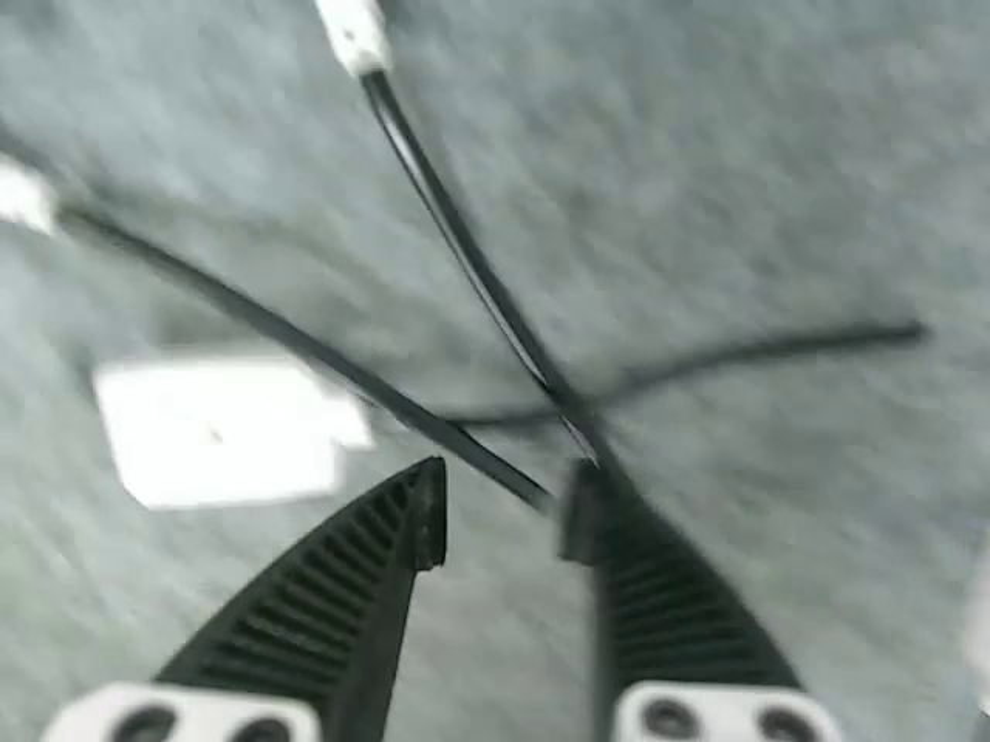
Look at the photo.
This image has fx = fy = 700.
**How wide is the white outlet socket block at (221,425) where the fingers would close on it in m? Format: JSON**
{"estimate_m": 0.037}

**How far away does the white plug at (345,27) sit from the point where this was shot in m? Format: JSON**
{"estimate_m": 0.137}

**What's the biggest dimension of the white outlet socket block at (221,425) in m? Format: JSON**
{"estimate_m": 0.057}

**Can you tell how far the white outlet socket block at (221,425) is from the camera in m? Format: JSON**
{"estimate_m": 0.154}

